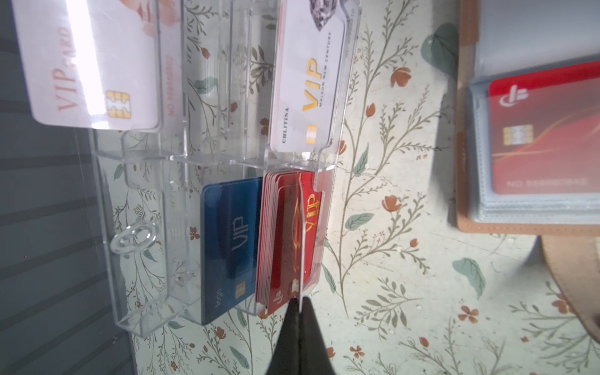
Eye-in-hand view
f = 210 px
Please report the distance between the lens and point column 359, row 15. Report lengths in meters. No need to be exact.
0.13 meters

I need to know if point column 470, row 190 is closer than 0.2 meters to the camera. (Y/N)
Y

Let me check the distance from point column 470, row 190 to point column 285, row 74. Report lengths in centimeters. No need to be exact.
12 centimeters

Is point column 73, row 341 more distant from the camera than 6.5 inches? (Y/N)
Y

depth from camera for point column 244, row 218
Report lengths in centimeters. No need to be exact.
14 centimeters

